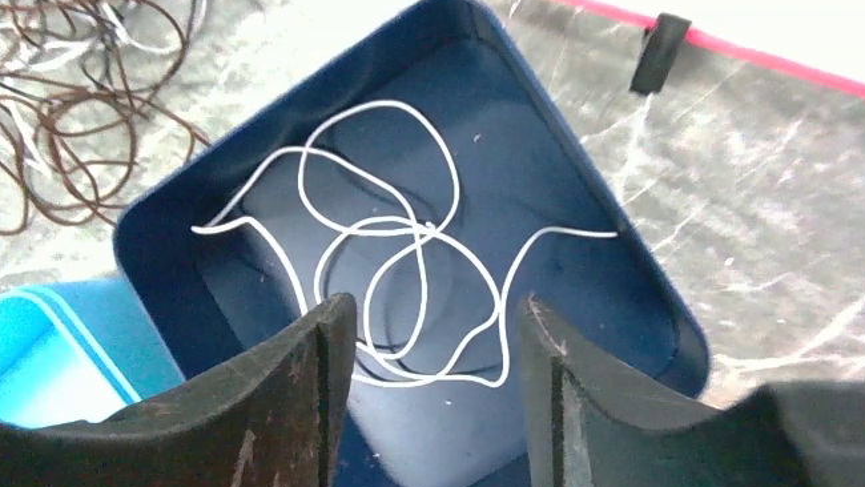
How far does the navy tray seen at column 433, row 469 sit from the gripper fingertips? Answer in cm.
15.6
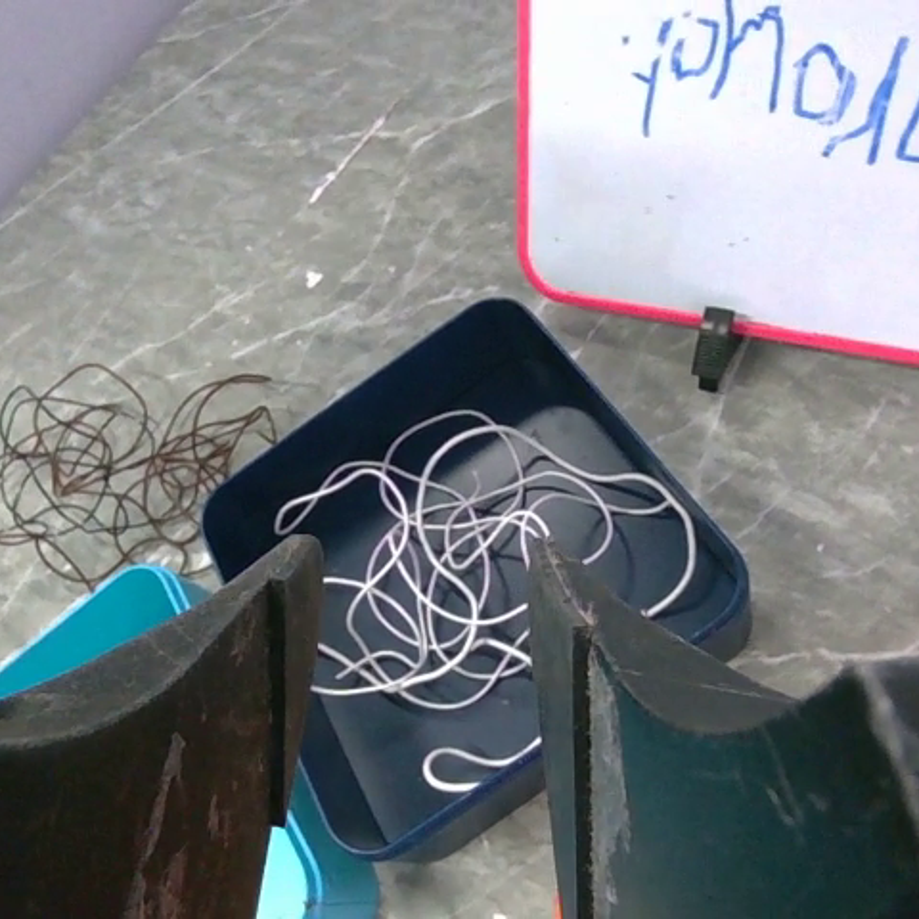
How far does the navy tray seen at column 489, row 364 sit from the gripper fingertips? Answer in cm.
28.3
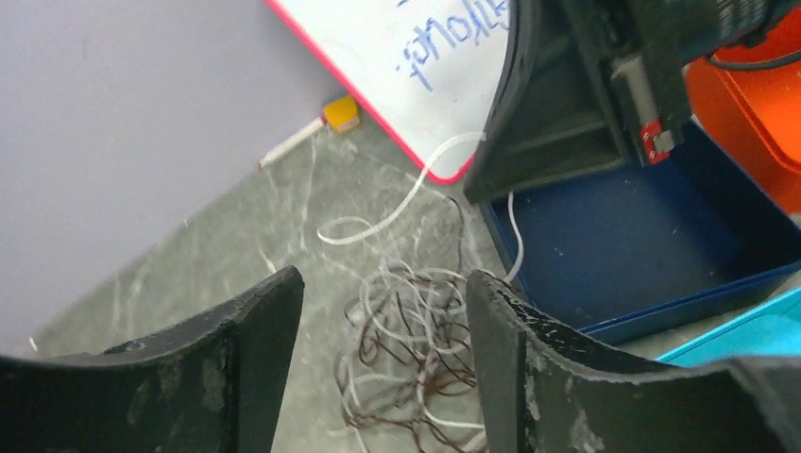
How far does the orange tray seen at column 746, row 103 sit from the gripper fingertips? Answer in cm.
36.7
